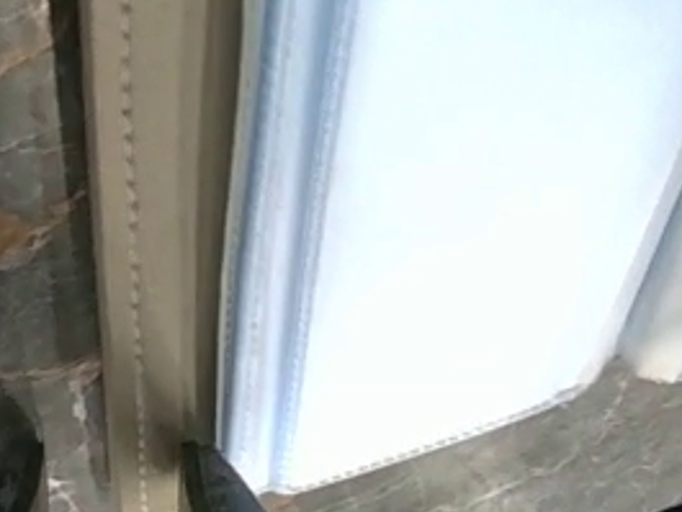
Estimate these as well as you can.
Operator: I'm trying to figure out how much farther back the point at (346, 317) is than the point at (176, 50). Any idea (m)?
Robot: around 0.028 m
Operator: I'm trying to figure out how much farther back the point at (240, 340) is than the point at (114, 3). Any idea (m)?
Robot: around 0.031 m
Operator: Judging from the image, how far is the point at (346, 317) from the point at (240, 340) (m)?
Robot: around 0.013 m
